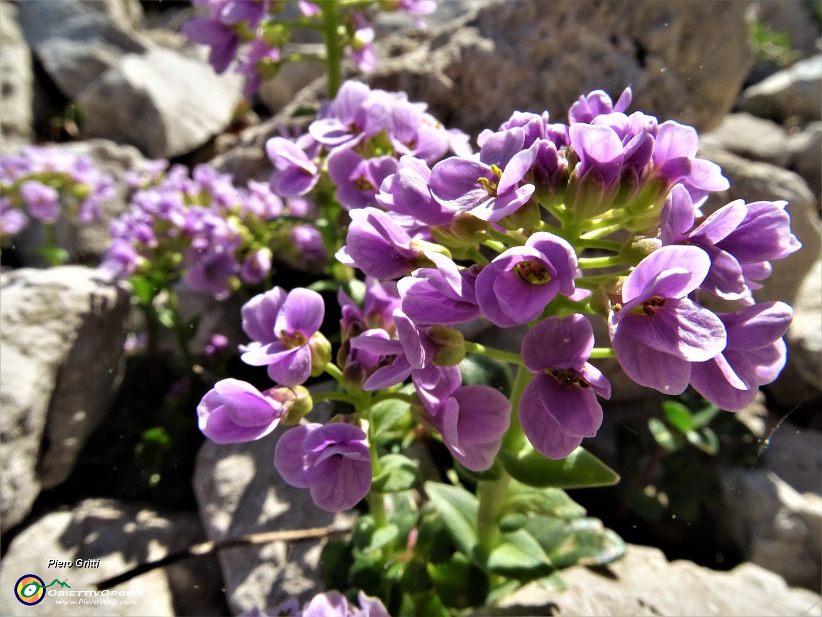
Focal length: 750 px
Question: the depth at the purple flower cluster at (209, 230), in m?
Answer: 0.108

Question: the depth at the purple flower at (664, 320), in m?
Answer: 0.051

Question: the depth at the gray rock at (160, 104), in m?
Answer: 0.190

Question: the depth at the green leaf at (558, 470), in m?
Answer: 0.065

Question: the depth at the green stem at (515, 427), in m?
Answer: 0.067

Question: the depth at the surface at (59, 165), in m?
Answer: 0.139

